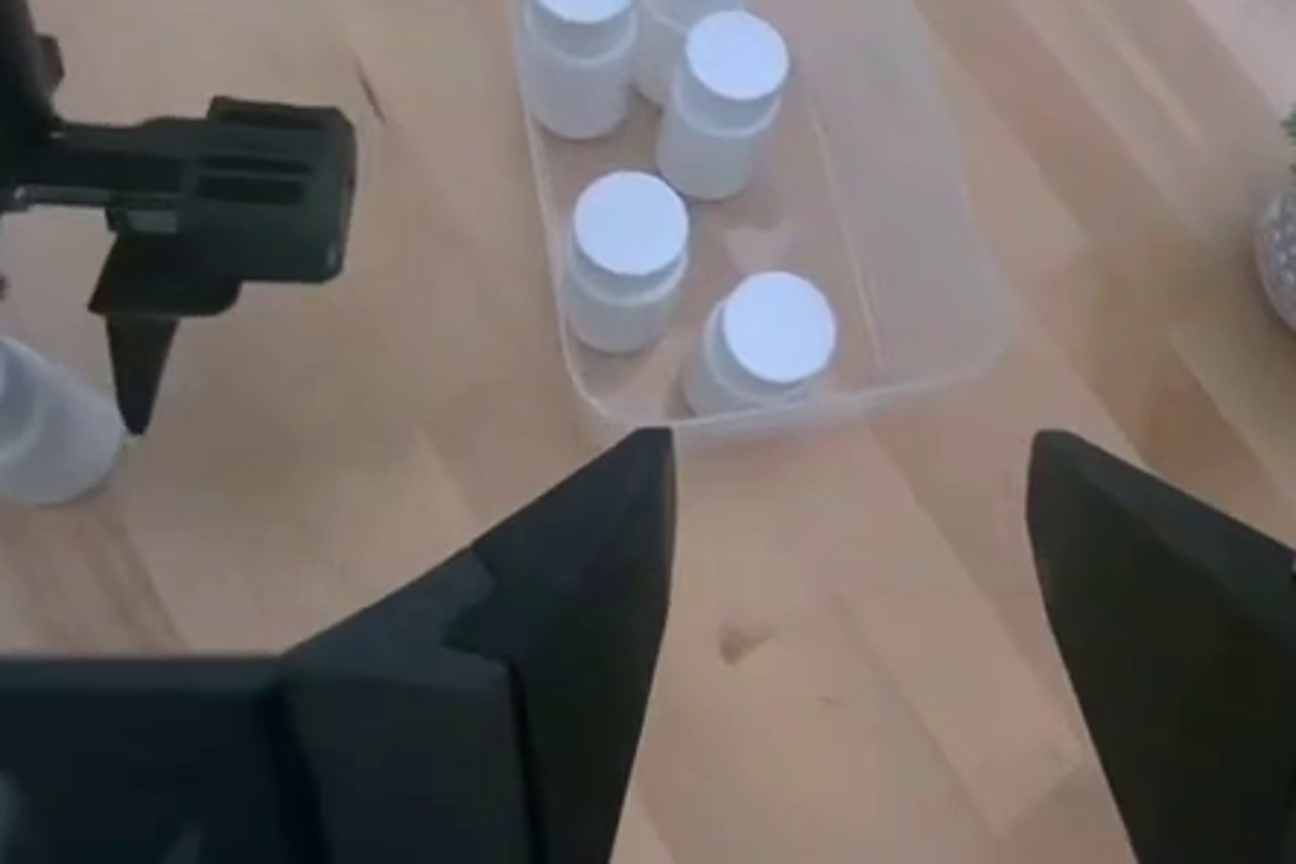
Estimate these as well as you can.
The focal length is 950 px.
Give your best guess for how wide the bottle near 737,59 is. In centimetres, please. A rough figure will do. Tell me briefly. Best guess: 4 cm.
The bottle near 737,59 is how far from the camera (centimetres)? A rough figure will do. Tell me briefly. Close to 33 cm.
